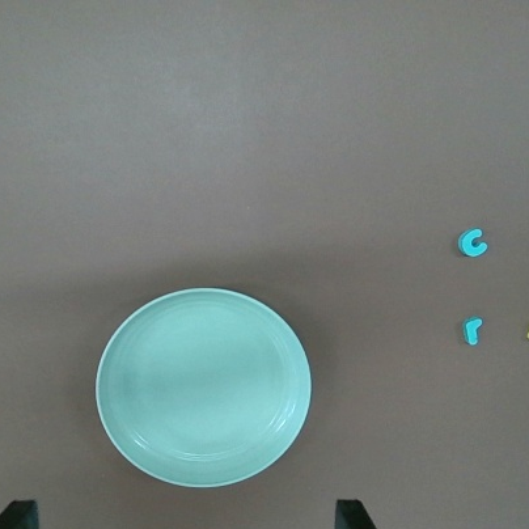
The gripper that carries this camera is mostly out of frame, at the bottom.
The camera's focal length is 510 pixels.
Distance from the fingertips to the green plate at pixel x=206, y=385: 321 mm.
